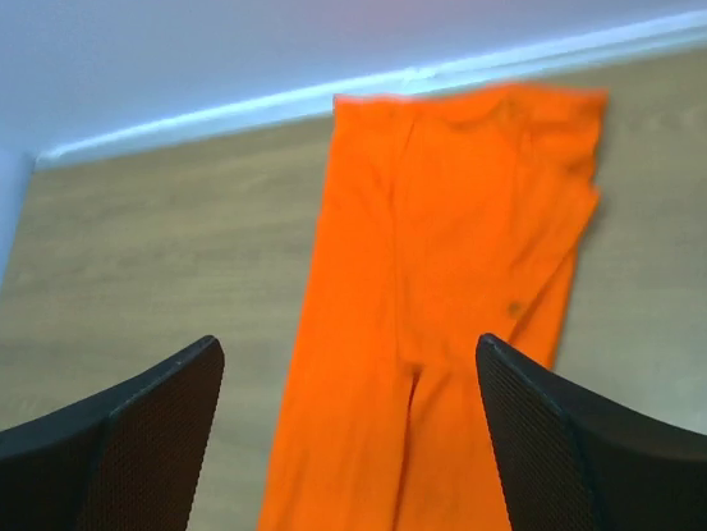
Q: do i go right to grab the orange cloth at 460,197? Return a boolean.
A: true
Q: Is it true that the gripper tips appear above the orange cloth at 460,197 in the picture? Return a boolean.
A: false
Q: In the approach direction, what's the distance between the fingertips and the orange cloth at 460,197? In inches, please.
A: 8.8in
